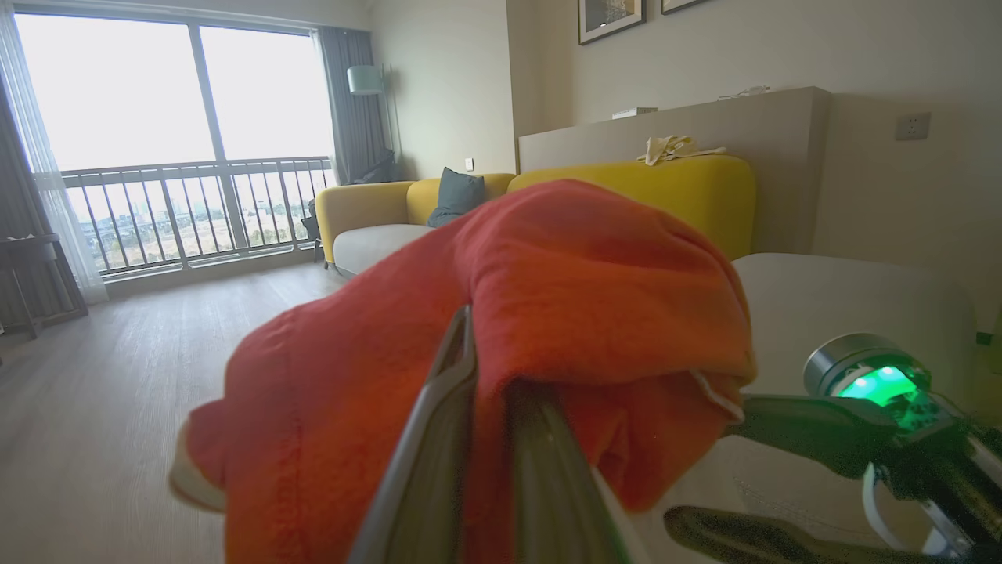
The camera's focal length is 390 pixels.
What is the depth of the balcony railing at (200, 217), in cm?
314.8
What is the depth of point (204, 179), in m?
3.051
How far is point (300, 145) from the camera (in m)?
3.446
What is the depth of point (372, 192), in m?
2.824
